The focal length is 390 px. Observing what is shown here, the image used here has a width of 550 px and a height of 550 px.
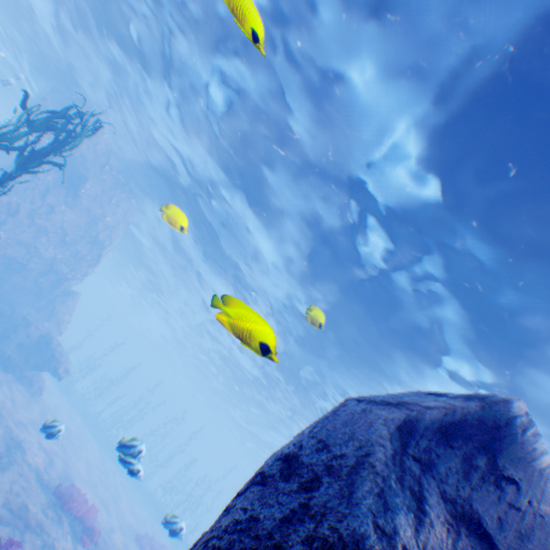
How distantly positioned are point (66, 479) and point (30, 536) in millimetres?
7445

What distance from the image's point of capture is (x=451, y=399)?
3.37 meters

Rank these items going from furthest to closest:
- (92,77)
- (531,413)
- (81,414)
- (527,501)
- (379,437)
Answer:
(81,414)
(92,77)
(531,413)
(527,501)
(379,437)

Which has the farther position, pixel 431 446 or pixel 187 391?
pixel 187 391

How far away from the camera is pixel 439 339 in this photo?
43.6 feet

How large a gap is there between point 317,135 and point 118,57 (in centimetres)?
1171

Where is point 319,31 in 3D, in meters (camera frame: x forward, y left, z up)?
(9.86, -1.04, 6.04)

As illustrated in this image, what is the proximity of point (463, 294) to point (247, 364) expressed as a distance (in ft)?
71.2

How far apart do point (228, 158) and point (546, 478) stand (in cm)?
1465

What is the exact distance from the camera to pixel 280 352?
2415 cm

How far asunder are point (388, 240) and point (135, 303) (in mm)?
47203

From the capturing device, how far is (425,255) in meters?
11.6

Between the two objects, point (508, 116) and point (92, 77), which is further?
point (92, 77)

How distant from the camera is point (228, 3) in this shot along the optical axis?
286cm

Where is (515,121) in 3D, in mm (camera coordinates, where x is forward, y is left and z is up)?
(8123, -4665, 3009)

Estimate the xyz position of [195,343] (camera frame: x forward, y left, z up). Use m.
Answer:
(39.71, 8.44, -7.17)

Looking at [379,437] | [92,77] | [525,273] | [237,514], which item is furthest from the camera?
[92,77]

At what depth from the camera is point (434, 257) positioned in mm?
11449

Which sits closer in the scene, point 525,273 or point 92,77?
point 525,273

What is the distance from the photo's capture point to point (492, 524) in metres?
3.01

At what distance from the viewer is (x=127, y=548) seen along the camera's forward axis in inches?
704

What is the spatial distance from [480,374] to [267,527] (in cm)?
1238

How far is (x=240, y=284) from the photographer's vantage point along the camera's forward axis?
22.4 metres
